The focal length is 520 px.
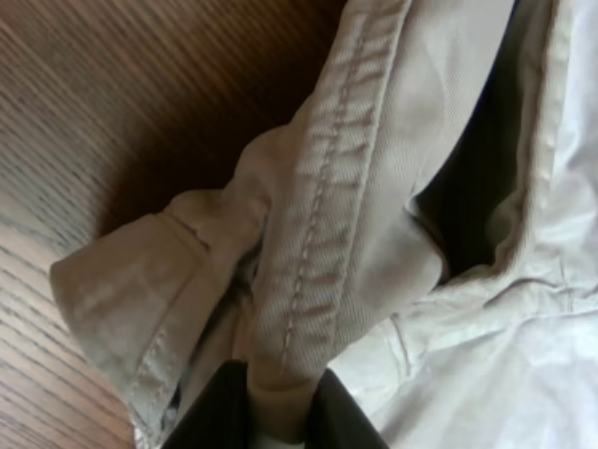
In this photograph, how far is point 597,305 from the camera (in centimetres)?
27.8

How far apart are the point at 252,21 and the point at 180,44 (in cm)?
2.9

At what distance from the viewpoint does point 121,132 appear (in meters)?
0.198

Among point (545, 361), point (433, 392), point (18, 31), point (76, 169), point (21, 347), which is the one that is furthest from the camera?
point (545, 361)

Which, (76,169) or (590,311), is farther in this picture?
(590,311)

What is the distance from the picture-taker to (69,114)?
19.2cm

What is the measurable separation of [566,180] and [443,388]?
117mm

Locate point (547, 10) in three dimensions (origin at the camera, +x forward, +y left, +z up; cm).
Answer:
(19.9, -9.5, 8.2)

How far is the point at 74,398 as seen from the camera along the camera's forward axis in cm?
23.6

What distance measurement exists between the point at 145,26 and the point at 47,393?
0.542 ft

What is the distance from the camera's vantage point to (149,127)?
0.201 metres

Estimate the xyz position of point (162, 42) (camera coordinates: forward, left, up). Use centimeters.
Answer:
(19.1, 5.1, 6.8)

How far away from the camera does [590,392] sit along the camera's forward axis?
306 mm

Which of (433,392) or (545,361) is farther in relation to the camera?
(545,361)

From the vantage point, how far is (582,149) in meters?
0.242

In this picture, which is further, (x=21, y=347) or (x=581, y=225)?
(x=581, y=225)

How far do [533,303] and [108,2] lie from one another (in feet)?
0.758

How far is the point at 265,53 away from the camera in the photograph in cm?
20.2

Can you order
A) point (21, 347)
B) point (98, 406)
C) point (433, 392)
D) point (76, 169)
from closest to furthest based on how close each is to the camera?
point (76, 169)
point (21, 347)
point (98, 406)
point (433, 392)

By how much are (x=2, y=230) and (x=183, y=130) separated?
8.1cm

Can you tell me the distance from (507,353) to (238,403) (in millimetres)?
230

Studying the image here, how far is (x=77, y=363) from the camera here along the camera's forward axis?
230 millimetres

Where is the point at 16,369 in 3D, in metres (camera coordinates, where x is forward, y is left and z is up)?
(0.224, 0.123, -0.063)
